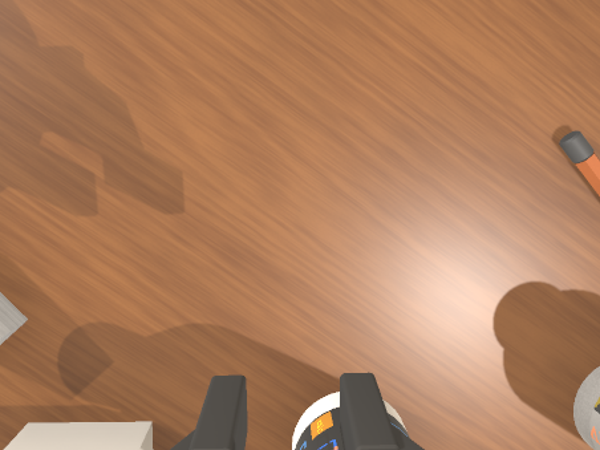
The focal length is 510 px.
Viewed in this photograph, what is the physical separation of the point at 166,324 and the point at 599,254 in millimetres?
222

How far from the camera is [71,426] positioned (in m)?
0.257

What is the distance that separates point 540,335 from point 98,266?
22.8cm

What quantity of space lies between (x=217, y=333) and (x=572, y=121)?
205 mm

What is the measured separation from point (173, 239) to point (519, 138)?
17.7 centimetres

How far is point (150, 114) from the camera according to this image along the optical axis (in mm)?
242

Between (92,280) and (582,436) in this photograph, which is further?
(582,436)

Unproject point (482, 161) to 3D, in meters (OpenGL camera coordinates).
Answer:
(0.090, 0.031, -0.252)

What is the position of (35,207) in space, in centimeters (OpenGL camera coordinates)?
(-12.7, 0.8, -24.6)

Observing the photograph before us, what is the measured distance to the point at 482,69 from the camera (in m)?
0.245

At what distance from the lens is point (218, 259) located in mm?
253

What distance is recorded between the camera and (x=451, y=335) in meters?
0.264

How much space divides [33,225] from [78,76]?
74 mm

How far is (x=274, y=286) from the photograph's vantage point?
0.841 ft

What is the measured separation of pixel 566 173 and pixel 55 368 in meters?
0.274

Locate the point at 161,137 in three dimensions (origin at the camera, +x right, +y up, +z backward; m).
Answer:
(-0.066, 0.042, -0.243)

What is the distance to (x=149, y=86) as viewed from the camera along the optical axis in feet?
0.787

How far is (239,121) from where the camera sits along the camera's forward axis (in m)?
0.244

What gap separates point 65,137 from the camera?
242 millimetres
